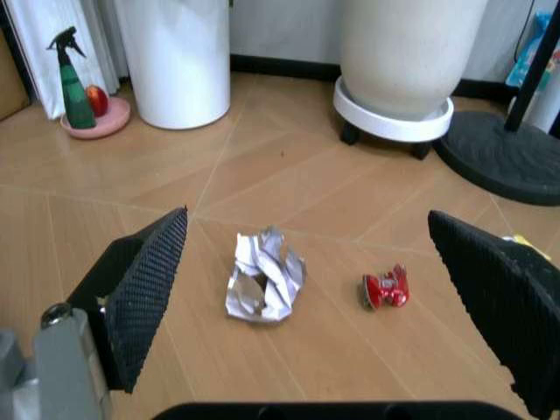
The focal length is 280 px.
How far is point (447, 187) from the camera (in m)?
0.813
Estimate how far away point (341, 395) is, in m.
0.445
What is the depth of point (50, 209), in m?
0.695
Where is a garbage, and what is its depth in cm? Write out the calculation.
Location: (265, 283)
Opposite edges: (233, 268), (304, 282)
Size in the image = √((304 - 233)² + (282 - 268)²) = 72 px
Actual size ≈ 13.6 cm
Depth = focal length × actual size / size in the image = 280 × 13.6 / 72 = 52.9 cm
